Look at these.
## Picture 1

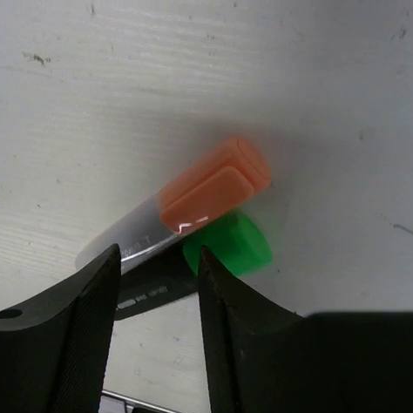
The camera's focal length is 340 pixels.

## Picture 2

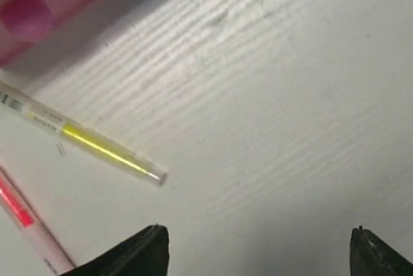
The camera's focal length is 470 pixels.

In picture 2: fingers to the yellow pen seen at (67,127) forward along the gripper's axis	0.09 m.
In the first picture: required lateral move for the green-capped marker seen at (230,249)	Right.
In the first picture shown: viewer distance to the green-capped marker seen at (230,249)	0.14 m.
